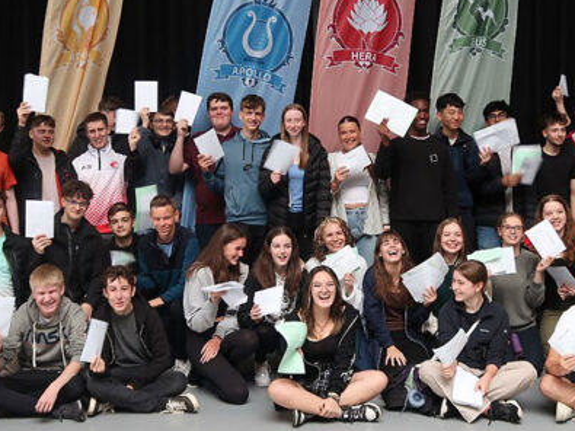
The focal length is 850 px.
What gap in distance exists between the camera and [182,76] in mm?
6695

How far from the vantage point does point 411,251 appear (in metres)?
5.31

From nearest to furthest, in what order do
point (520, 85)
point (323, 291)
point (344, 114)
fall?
point (323, 291) → point (344, 114) → point (520, 85)

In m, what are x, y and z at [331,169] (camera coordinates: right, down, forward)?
(0.27, -0.28, 5.26)

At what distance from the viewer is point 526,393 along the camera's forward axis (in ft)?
14.6

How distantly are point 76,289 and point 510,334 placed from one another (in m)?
2.37

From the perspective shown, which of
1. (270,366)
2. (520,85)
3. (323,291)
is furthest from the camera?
(520,85)

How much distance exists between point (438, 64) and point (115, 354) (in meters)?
3.18

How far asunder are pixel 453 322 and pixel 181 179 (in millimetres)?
2093

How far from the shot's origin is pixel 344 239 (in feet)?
15.4

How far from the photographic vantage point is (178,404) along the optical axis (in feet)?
14.1

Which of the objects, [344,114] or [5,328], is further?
[344,114]

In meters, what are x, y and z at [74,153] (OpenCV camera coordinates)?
(-1.32, -0.38, 5.29)

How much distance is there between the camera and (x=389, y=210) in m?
5.39

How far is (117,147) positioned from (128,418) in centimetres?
190

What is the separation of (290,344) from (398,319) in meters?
0.82

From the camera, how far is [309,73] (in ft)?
22.8

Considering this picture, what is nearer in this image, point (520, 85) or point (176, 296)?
point (176, 296)

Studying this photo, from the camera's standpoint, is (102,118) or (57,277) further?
(102,118)

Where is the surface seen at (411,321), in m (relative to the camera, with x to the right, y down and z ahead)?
(0.66, 0.57, 4.54)

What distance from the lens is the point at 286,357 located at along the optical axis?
405 centimetres

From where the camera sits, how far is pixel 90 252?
4.74 meters

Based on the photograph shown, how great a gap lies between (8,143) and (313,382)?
3.58m
